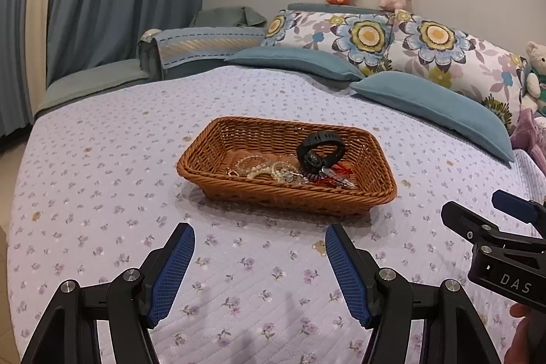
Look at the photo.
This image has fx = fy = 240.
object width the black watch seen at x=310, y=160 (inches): 3
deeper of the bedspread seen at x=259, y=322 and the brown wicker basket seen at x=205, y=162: brown wicker basket
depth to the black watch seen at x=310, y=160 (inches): 14
